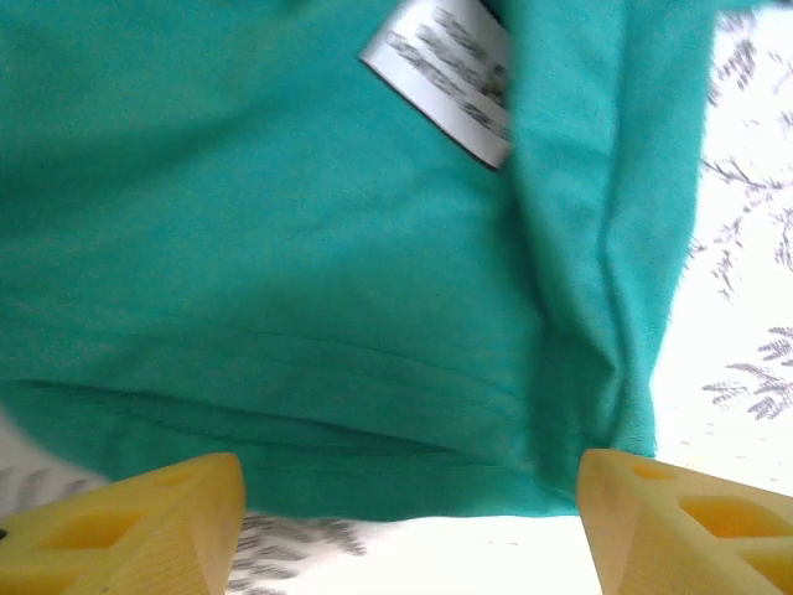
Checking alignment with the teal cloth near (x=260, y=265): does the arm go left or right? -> Left.
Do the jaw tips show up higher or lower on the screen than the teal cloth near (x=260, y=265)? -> Lower.
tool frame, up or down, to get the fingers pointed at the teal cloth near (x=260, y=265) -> Up.
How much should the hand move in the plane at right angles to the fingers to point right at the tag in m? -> Right 0.009 m; up 0.076 m.
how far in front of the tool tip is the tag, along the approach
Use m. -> 0.080 m.
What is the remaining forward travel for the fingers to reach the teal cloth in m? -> 0.044 m.
